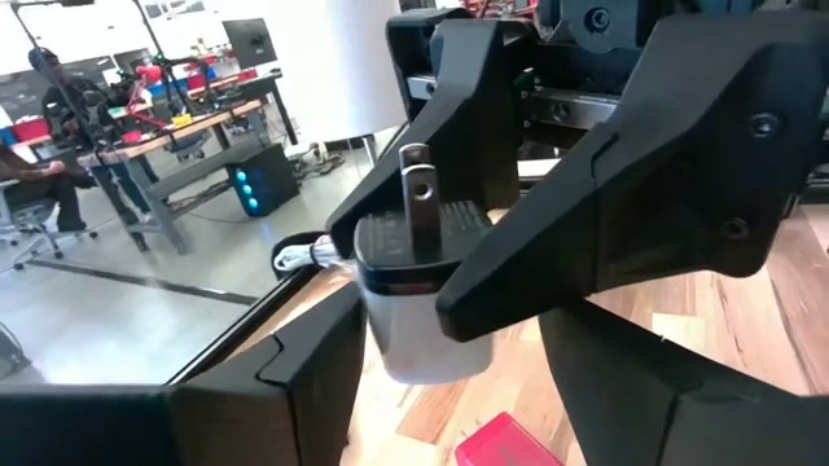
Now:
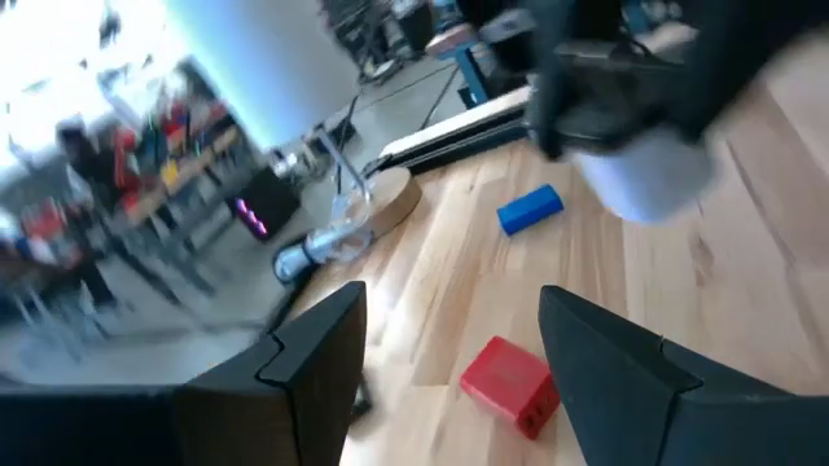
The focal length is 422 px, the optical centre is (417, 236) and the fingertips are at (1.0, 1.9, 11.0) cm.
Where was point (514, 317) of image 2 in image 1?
[521, 393]
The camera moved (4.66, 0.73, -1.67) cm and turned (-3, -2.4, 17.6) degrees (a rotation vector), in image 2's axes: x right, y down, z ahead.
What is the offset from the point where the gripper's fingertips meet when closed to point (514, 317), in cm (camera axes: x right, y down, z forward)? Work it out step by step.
Same point in image 1: (521, 393)
Lens distortion: small
With the camera's turn undone = (521, 393) rotated by (3, 2.4, -17.6) degrees = (577, 329)
Parallax in x = 577 - 514 = 63 px
Pixels from centre = 577 - 417 = 160 px
Depth = (focal length * move right - pixels from centre * move ahead) / parallax = (422 * 4.66 - 160 * (-1.67)) / 63 = (1966.52 - (-267.2)) / 63 = 2233.72 / 63 = 35.5 cm
Right of the camera = (x - centre x) * depth / focal length = (514 - 417) * 35.5 / 422 = 8.2 cm
Down from the camera = (y - centre y) * depth / focal length = (317 - 236) * 35.5 / 422 = 6.8 cm
From the fingertips = (right, down, depth) - fingertips = (8.2, 6.8, 35.5) - (1.0, 1.9, 11.0) = (7.2, 4.9, 24.5) cm
Between the fingers? no
